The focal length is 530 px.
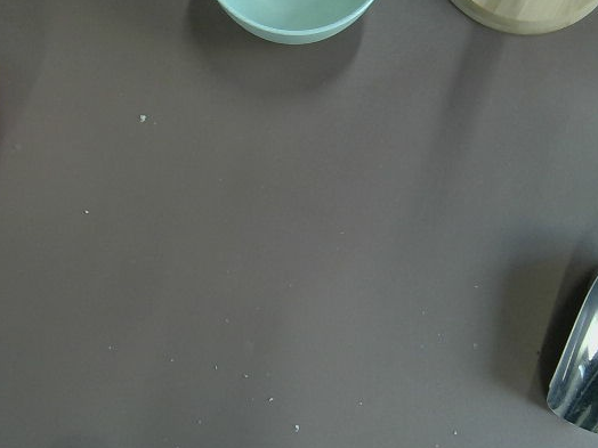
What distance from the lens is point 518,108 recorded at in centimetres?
40.8

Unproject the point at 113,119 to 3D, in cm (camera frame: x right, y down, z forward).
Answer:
(-14.2, -8.0, 40.0)

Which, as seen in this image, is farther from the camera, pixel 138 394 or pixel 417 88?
pixel 417 88

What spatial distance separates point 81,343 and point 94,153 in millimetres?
143

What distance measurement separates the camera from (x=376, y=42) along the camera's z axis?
411 millimetres

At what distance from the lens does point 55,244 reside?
1.275ft

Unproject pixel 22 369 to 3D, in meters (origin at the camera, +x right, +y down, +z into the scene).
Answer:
(-0.202, 0.107, 0.378)

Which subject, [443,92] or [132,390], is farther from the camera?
[443,92]

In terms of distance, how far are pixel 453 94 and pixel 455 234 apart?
10.8cm

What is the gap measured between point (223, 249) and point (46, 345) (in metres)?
0.147

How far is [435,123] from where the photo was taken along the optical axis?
0.405m

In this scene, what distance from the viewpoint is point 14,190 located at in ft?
1.287

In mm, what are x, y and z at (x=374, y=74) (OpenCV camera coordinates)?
(58, -115, 408)

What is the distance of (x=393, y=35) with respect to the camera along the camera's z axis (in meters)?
0.412

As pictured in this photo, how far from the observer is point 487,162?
403 millimetres

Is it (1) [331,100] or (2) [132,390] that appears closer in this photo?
(2) [132,390]

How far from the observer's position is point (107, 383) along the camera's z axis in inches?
14.90

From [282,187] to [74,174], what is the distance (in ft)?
0.516

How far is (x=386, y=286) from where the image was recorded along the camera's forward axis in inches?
15.38

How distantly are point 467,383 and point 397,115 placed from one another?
20.5 centimetres

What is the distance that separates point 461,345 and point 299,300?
12.2 cm
